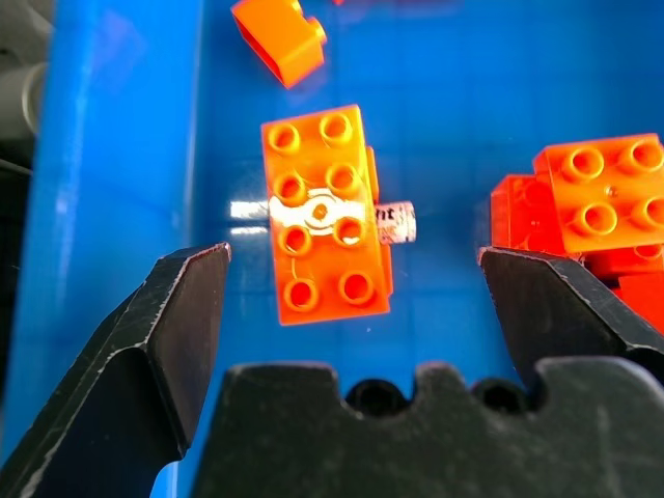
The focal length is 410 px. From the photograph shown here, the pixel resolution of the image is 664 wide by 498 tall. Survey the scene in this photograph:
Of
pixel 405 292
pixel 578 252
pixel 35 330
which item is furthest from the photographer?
pixel 405 292

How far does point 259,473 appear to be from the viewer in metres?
0.043

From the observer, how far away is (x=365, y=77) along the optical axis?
0.498ft

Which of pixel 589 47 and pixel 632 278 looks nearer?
pixel 632 278

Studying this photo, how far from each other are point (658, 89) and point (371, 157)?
0.353ft

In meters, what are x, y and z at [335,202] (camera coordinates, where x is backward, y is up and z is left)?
(-0.109, 0.012, -0.002)

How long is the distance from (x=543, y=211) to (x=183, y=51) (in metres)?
0.132

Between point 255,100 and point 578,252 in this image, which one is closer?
point 578,252

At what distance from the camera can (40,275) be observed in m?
0.085

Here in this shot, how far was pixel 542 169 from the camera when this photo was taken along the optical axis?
0.113 metres

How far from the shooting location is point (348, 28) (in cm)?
15.6

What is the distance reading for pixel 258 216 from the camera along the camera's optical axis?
0.477 ft

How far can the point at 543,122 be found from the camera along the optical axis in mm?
143

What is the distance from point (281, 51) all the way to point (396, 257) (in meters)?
0.081

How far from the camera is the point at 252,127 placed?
0.498 feet

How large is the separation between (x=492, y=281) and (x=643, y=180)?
4.8cm

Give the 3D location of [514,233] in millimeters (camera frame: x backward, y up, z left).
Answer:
(-122, 4, -56)

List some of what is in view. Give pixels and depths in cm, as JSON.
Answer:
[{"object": "battery", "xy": [396, 222], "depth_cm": 12.6}, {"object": "large orange brick", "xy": [324, 214], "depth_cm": 10.9}]
